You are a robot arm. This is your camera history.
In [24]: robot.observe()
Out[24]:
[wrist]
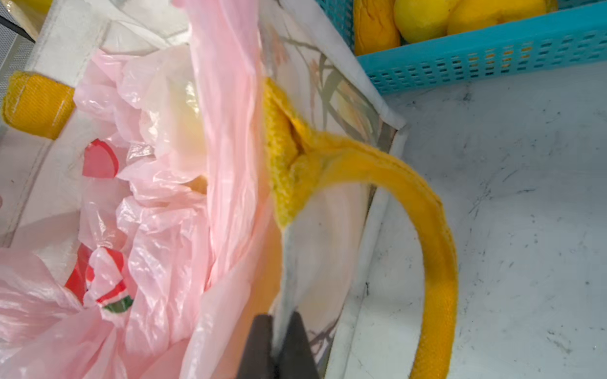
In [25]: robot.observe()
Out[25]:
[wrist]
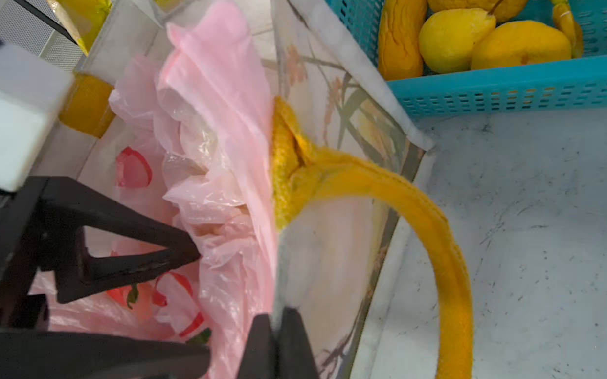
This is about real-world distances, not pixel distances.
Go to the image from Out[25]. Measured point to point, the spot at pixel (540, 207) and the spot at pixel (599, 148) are 6 cm apart.
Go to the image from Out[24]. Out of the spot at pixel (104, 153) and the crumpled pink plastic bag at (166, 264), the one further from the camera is the spot at pixel (104, 153).
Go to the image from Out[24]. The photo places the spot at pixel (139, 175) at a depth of 18 cm.
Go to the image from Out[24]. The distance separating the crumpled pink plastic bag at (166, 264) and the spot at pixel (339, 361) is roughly 19 cm.
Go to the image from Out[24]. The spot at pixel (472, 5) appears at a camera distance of 25 cm.
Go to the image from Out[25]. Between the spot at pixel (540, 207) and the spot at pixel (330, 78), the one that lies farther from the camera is the spot at pixel (540, 207).
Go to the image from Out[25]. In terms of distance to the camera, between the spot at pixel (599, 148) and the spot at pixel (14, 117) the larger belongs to the spot at pixel (599, 148).
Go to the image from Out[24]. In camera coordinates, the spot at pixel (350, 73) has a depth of 15 cm.
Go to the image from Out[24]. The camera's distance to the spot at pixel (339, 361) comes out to 30 cm.
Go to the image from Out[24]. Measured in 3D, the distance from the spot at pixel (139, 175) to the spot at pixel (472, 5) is 27 cm.
